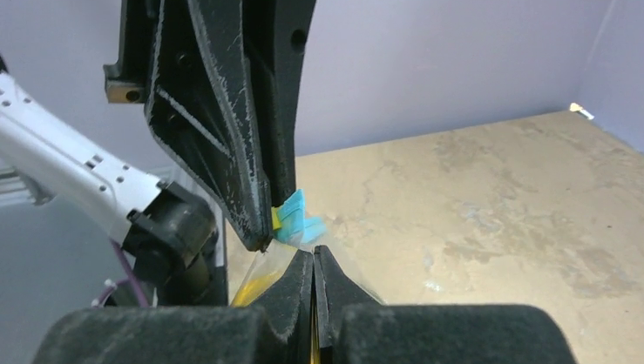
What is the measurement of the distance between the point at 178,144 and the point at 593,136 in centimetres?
77.2

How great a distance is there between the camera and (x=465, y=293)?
0.450m

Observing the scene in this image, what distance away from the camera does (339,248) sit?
1.648 ft

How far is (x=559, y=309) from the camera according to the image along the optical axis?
42.6 cm

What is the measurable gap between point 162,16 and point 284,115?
58 millimetres

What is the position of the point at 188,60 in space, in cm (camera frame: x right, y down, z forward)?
(-5.5, -5.0, 15.5)

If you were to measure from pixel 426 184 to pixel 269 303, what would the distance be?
0.559m

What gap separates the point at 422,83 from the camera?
2.292 feet

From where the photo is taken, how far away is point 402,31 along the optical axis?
63.4 cm

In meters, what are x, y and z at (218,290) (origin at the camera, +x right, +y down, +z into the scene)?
(-0.129, 0.135, 0.466)

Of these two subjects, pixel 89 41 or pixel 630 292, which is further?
pixel 89 41

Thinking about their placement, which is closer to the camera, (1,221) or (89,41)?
(89,41)

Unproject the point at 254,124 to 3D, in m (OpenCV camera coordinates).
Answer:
(-0.025, -0.021, 0.139)

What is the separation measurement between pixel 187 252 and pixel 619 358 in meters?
0.450

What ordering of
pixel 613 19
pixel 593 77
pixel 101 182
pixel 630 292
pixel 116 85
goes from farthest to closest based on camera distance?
pixel 593 77
pixel 613 19
pixel 630 292
pixel 101 182
pixel 116 85

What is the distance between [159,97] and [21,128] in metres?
0.278

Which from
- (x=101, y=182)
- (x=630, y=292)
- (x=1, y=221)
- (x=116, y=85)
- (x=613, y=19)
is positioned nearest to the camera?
(x=116, y=85)

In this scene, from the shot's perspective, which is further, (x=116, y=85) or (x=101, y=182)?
(x=101, y=182)

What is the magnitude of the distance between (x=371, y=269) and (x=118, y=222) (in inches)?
11.76

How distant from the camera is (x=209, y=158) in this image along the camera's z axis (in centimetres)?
15.8

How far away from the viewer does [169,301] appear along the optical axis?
0.436 meters

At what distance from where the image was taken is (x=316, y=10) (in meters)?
0.583

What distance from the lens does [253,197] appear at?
0.137 metres
